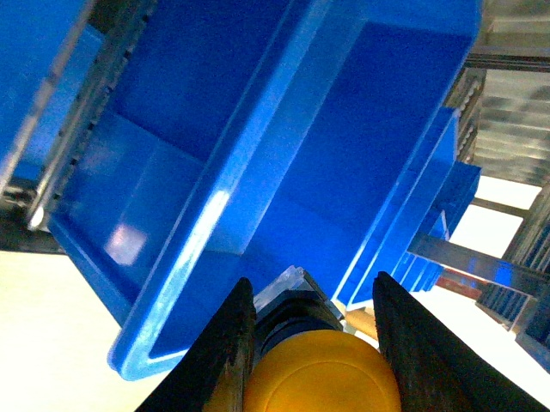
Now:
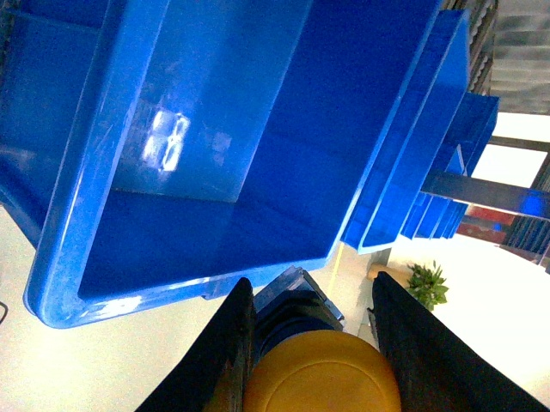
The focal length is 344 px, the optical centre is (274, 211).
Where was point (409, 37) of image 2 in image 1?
[410, 134]
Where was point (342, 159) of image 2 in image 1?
[345, 229]
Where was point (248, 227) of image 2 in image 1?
[256, 281]
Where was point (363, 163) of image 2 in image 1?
[363, 235]
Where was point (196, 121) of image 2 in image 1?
hidden
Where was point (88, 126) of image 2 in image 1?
[187, 233]
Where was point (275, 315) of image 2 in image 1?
on the gripper
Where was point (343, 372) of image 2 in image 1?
moved
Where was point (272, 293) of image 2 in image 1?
on the gripper
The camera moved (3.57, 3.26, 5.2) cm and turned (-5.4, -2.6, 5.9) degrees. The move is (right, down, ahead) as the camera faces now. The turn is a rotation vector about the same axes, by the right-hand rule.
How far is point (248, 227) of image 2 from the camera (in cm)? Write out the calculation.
Same point in image 1: (256, 281)
Lens distortion: small
Without the rotation = (256, 281) rotated by (5.4, 2.6, -5.9) degrees = (277, 248)
Shift in x = 277 − 248 = 29 px
Pixels from centre = 277 − 274 = 3 px
Depth = (focal length × move right − pixels from centre × move ahead) / shift = (344 × 3.57 − 3 × 5.2) / 29 = (1228.08 − 15.6) / 29 = 1212.48 / 29 = 41.8 cm
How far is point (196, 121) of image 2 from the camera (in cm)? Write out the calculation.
Same point in image 1: hidden, so can't triangulate
Estimated depth ≈ 40.4 cm
